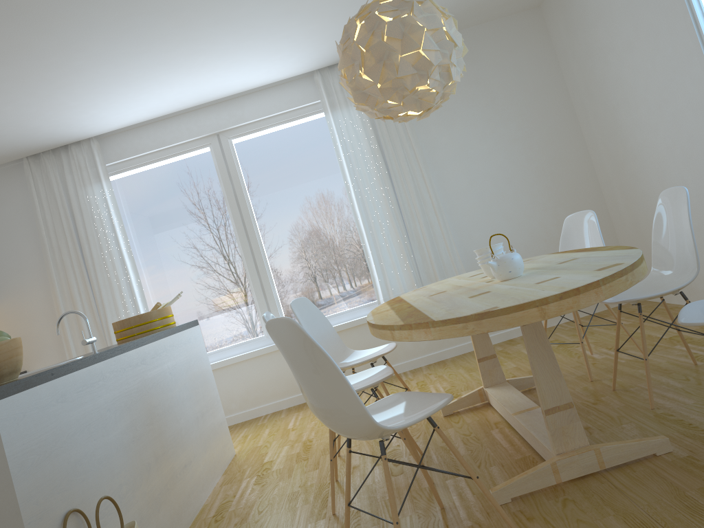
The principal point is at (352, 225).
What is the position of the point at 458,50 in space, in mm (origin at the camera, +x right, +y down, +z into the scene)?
(506, -829, 2880)

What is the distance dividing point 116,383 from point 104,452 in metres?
0.35

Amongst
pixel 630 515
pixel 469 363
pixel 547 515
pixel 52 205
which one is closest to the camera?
pixel 630 515

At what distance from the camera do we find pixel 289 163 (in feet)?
17.7

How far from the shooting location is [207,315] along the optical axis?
5.32 m

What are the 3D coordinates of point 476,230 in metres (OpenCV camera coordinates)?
(1.07, 0.04, 5.26)

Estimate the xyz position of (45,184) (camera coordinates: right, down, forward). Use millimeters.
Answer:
(-2652, -354, 5256)

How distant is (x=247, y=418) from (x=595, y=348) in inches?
113

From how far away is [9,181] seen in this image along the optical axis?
5.31 metres

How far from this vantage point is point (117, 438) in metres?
2.52

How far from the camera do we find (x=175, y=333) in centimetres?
365

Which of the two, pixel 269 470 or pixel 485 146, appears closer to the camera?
pixel 269 470

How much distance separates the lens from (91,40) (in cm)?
358

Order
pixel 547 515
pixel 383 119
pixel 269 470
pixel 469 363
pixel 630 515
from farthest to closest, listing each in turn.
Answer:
pixel 469 363, pixel 269 470, pixel 383 119, pixel 547 515, pixel 630 515

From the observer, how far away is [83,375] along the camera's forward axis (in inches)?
94.4

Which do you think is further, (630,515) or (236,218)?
(236,218)

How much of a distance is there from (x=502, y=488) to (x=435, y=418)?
4.41 feet

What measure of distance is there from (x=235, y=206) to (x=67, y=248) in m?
1.47

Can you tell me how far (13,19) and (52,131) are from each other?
185cm

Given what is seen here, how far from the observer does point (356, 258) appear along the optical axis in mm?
5344

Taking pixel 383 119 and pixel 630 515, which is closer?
pixel 630 515

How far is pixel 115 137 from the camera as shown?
17.5 feet

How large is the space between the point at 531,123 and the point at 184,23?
3072 millimetres
